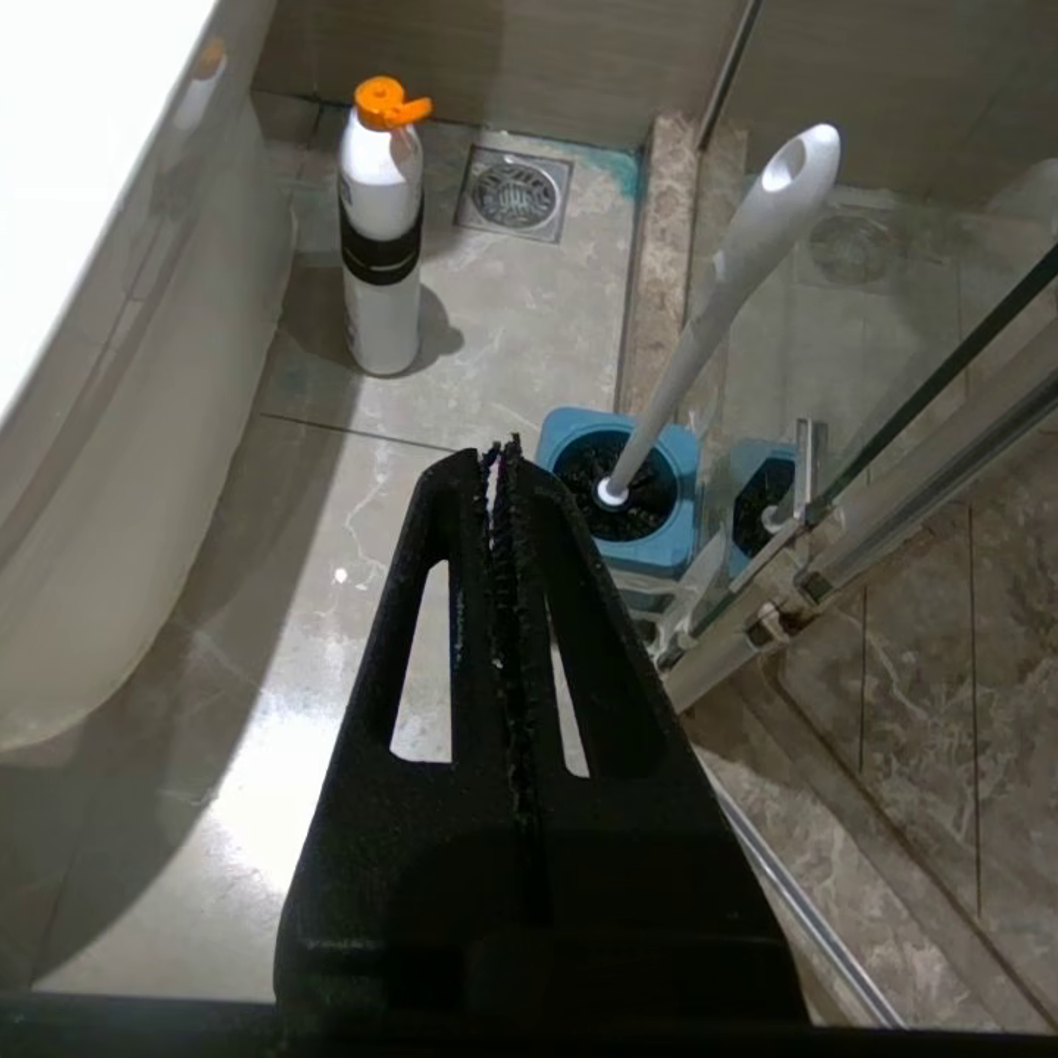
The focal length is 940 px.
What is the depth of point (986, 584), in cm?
69.4
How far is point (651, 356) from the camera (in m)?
0.738
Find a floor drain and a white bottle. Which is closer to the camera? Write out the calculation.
Floor drain: pixel (516, 181), depth ≈ 89.3 cm
White bottle: pixel (379, 152), depth ≈ 59.8 cm
Depths: 59.8 < 89.3
Answer: white bottle
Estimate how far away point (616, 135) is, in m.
0.888
